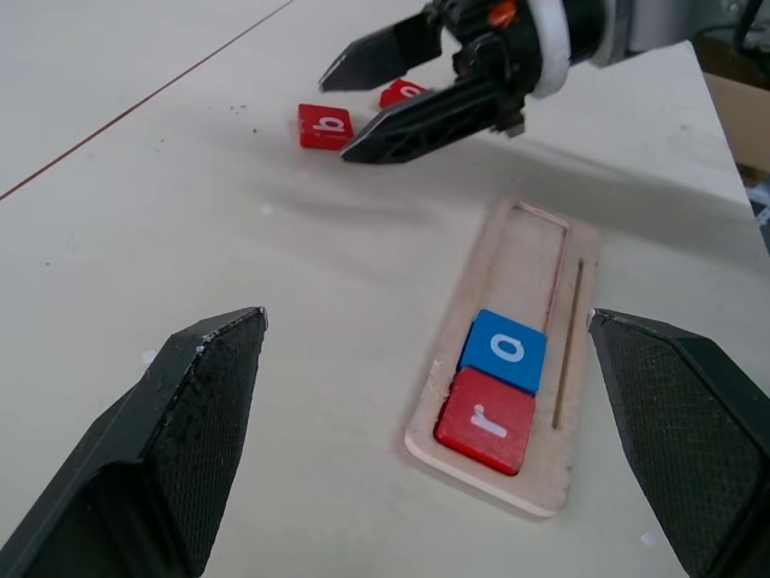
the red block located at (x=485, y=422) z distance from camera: 7 inches
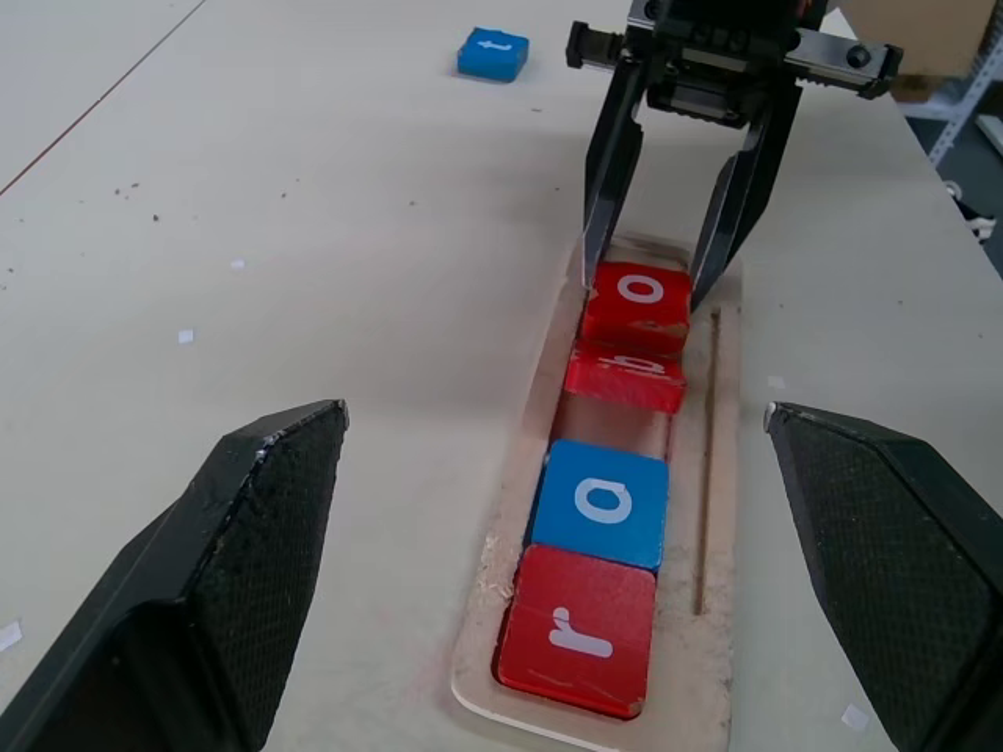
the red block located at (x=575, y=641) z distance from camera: 5 inches
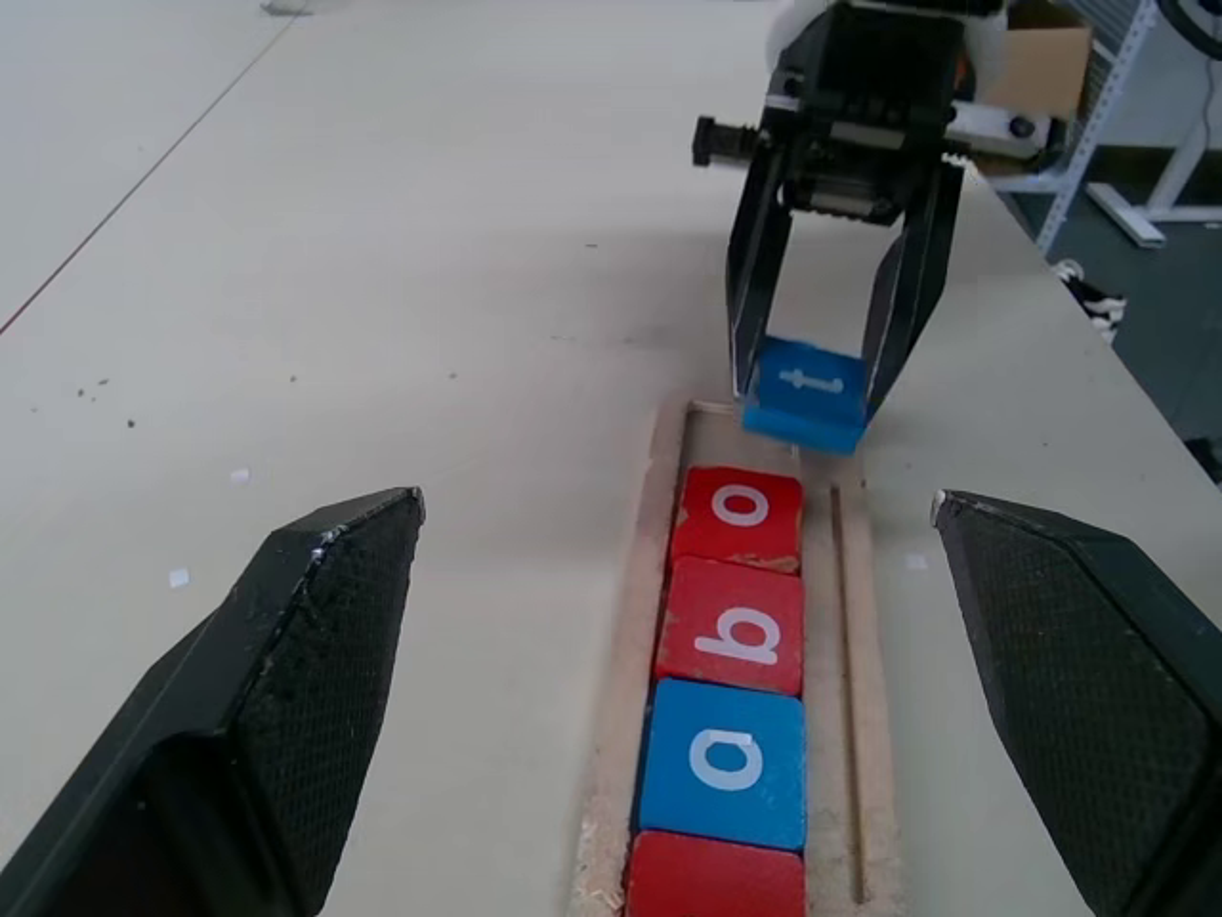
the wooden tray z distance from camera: 5 inches
